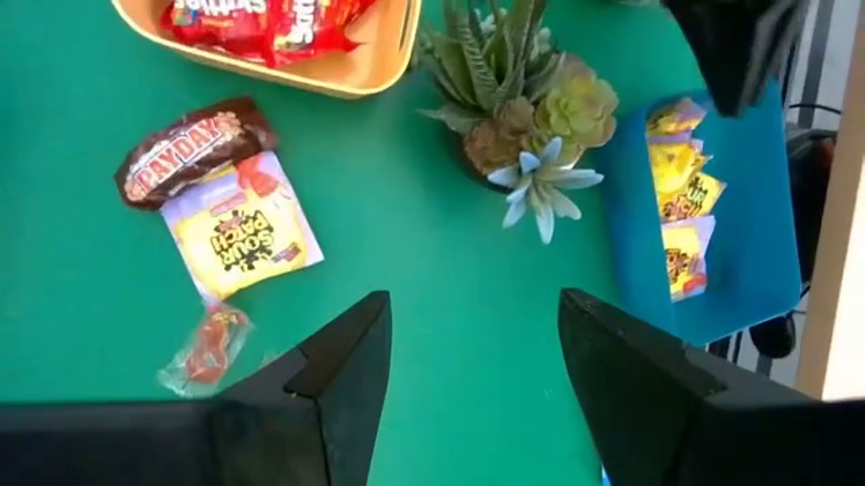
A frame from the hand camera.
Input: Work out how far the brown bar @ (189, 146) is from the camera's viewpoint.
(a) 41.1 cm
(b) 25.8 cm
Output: (b) 25.8 cm
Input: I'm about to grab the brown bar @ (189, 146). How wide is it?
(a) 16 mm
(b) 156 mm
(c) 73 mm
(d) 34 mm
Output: (d) 34 mm
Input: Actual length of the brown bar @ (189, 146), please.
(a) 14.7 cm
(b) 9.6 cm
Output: (b) 9.6 cm
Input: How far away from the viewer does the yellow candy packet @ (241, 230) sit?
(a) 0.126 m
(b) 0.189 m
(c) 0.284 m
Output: (c) 0.284 m
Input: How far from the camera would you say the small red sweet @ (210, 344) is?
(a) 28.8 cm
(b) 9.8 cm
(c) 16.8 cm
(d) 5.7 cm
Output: (a) 28.8 cm
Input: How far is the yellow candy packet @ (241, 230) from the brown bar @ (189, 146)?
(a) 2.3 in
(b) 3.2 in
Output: (a) 2.3 in
